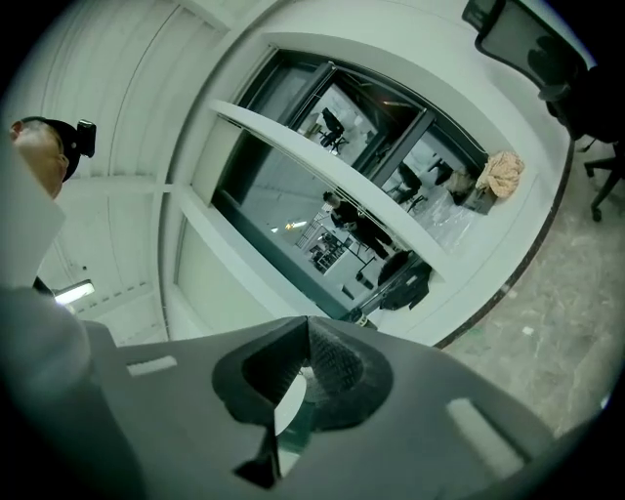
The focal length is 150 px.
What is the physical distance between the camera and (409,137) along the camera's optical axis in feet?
2.236

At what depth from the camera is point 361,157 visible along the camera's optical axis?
139.6cm

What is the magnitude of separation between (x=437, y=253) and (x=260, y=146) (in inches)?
64.59

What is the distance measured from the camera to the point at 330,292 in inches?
52.17

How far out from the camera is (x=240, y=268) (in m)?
1.001

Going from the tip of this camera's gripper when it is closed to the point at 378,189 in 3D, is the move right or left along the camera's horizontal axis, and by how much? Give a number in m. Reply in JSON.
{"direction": "right", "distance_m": 0.297}

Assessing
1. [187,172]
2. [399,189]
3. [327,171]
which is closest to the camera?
[327,171]

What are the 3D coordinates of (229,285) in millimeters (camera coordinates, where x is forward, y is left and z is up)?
(1320, 807, -402)

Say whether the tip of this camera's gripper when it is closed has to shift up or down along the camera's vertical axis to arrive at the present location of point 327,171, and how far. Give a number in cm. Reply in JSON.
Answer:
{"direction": "up", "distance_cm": 39.8}

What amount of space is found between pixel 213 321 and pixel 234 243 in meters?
1.418

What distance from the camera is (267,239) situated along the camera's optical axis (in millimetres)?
1388

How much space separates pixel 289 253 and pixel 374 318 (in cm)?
91.1

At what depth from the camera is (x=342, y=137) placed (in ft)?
11.341

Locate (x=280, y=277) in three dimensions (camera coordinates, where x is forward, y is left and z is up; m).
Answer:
(1.074, 0.231, -0.245)

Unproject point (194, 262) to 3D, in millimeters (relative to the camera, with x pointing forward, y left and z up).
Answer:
(1483, 1394, -204)

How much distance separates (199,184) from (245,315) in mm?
1382

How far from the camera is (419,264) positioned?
810 mm

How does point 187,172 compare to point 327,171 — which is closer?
point 327,171

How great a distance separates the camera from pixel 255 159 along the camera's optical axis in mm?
1310

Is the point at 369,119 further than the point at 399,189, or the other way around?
the point at 399,189

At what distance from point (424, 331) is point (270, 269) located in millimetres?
1092

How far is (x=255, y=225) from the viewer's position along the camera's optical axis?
139.7cm

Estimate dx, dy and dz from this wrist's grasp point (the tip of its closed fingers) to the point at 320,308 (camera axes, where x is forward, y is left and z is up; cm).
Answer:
(125.8, -9.8, -56.1)

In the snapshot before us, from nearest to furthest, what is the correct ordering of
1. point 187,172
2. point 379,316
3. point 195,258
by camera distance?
point 379,316
point 187,172
point 195,258

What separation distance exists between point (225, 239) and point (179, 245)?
1.152 metres

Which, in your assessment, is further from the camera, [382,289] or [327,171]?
[382,289]

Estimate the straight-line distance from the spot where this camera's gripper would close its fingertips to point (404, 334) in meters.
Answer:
0.919
